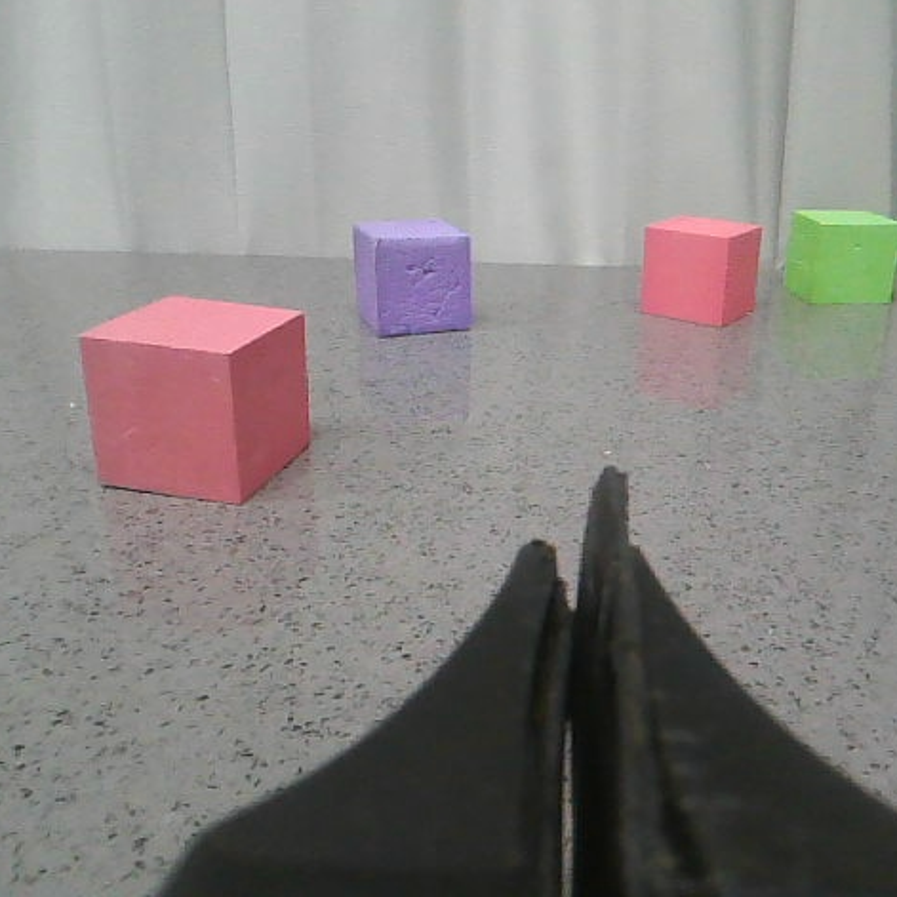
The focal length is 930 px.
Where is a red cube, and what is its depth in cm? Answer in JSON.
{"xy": [197, 383], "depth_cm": 34.0}
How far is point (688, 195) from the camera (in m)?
0.772
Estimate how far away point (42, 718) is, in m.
0.242
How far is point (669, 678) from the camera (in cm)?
8.4
